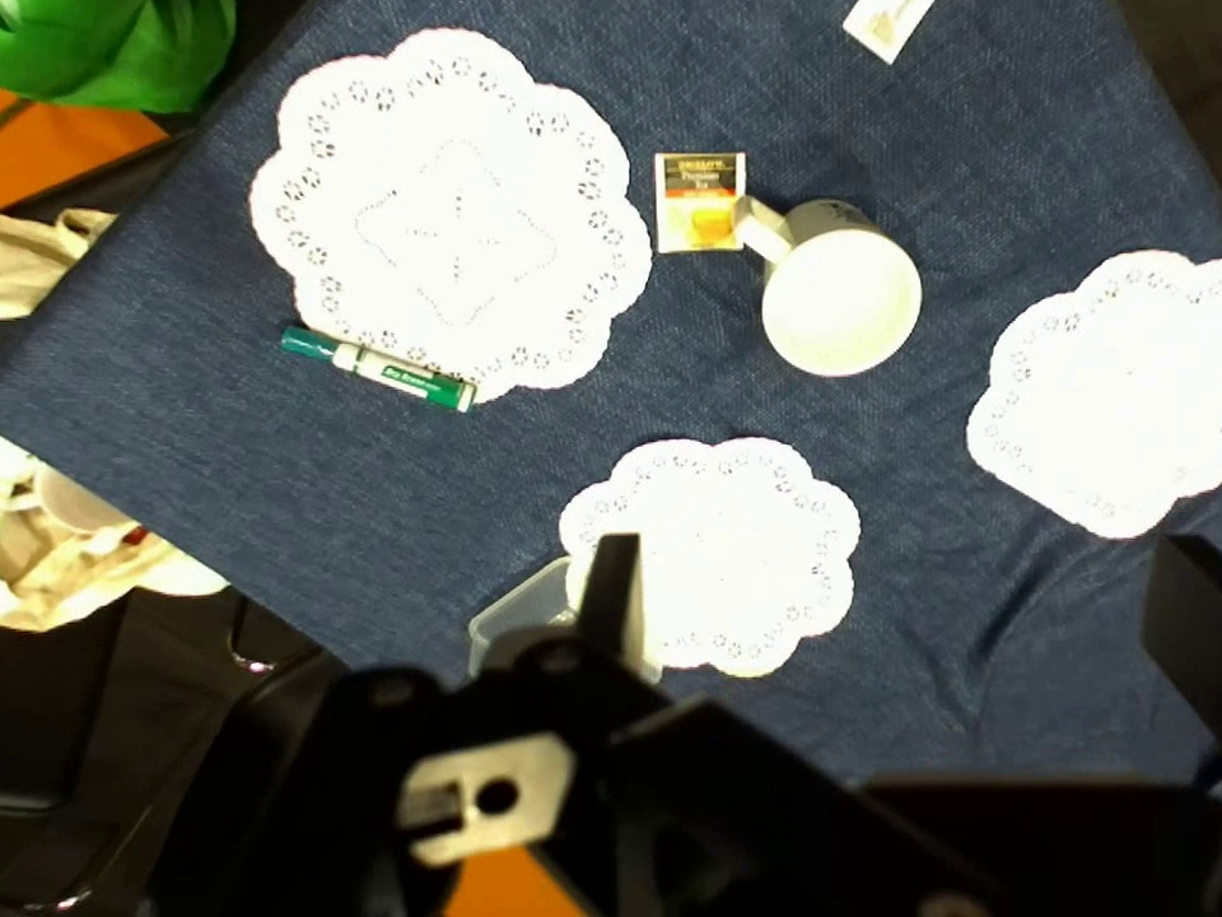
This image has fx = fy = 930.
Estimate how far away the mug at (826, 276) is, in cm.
56.2
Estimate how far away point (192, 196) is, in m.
0.58
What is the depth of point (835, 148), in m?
0.61
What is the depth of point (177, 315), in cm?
62.8
